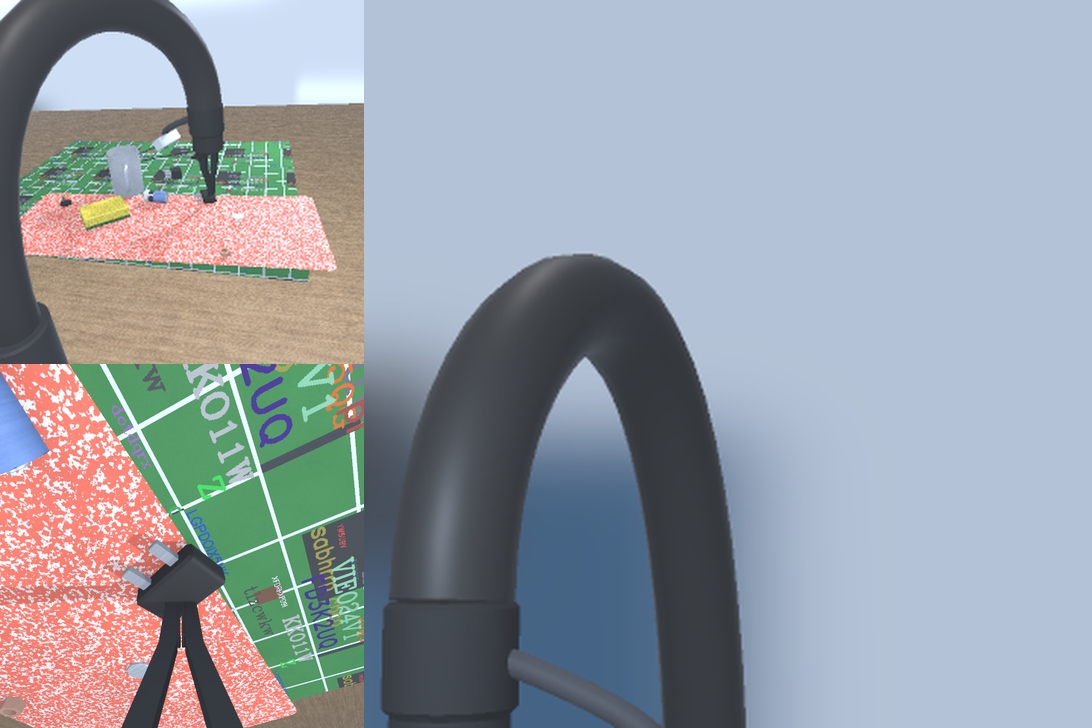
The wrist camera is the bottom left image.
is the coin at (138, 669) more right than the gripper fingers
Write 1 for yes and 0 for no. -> 0
